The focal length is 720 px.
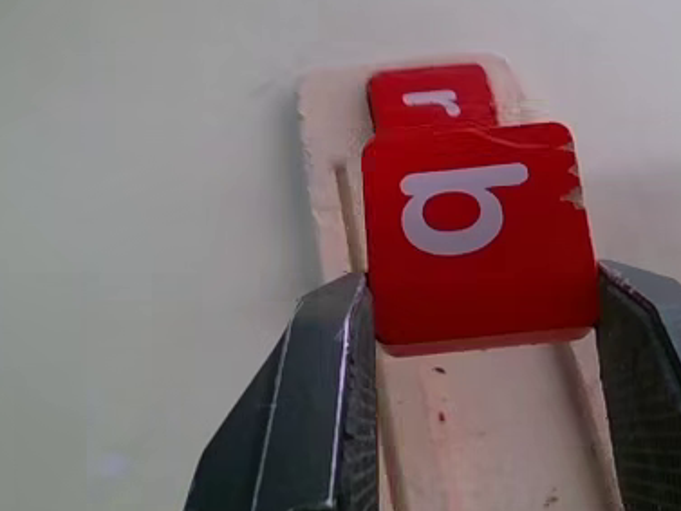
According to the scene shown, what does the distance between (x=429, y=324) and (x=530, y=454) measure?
0.065 m

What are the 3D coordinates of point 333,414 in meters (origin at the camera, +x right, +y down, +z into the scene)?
(-0.001, 0.015, 0.068)

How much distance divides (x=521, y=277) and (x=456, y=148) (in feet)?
0.072

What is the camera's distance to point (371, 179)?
0.344 ft

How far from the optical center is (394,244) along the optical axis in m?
0.100

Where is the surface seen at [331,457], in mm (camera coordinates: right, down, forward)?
(-1, 18, 64)

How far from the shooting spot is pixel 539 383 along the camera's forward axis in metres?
0.152

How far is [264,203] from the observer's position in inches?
7.21

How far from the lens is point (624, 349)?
0.273 ft

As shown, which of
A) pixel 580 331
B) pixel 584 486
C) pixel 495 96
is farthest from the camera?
pixel 495 96

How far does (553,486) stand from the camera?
5.60 inches

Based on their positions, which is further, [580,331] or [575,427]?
[575,427]

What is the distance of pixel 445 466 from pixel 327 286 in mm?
66

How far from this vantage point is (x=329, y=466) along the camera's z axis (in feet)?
0.208

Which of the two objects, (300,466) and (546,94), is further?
(546,94)

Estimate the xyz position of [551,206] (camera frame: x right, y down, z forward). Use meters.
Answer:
(0.029, -0.007, 0.097)

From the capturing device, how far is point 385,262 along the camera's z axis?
0.099 m

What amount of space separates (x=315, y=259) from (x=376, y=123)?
3.9 centimetres

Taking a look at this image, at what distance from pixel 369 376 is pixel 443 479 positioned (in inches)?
2.65

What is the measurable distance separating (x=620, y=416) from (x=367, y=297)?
36 mm

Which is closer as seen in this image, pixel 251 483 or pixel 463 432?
pixel 251 483

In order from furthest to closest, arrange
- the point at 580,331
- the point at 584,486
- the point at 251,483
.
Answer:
1. the point at 584,486
2. the point at 580,331
3. the point at 251,483

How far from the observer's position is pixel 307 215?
0.181 meters
